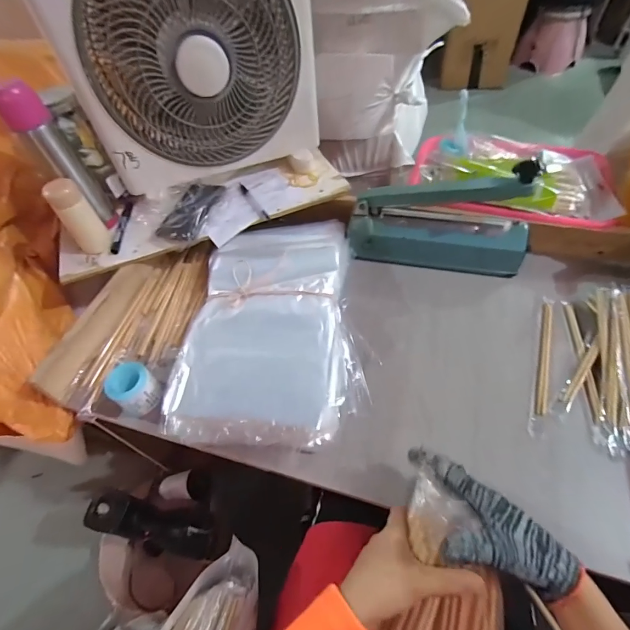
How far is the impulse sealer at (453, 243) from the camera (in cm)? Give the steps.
Edges: (352, 212), (528, 233)
True span: about 30.1 cm
Span in the image = sqrt((528 - 352)^2 + (233 - 212)^2) = 177 px
Focal length: about 360 px
Distance = focal length * true span / span in the image = 360 * 30.1 / 177 = 61.2 cm
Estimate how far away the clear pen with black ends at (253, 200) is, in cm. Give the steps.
Edges: (238, 183), (268, 220)
True span: about 9.3 cm
Span in the image = sqrt((268 - 238)^2 + (220 - 183)^2) = 48 px
Distance = focal length * true span / span in the image = 360 * 9.3 / 48 = 69.8 cm
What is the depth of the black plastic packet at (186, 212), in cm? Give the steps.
Edges: (208, 184), (172, 240)
True span: about 12.5 cm
Span in the image = sqrt((208 - 172)^2 + (240 - 184)^2) = 67 px
Distance = focal length * true span / span in the image = 360 * 12.5 / 67 = 67.2 cm
